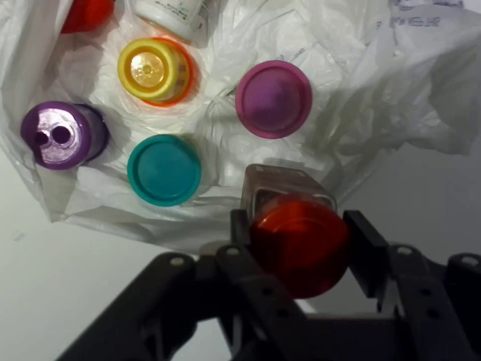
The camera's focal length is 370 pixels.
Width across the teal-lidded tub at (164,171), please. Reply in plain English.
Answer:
2.0 inches
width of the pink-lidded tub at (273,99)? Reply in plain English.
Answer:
roughly 2.0 inches
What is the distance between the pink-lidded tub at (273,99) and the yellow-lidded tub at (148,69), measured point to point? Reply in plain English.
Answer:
Looks like 3.3 inches.
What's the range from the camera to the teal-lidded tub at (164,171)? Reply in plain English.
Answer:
I'd say 10.0 inches.
